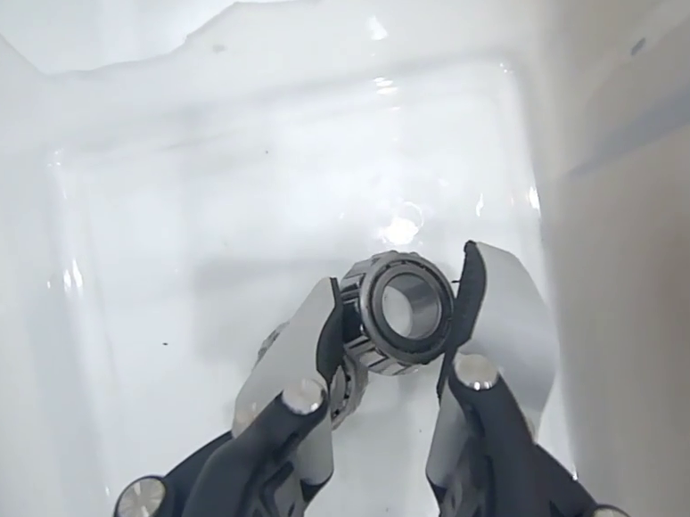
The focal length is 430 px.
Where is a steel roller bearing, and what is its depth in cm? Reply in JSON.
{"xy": [383, 345], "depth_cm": 11.6}
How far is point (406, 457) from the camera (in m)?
0.149
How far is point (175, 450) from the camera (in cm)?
15.0
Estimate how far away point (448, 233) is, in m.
0.145
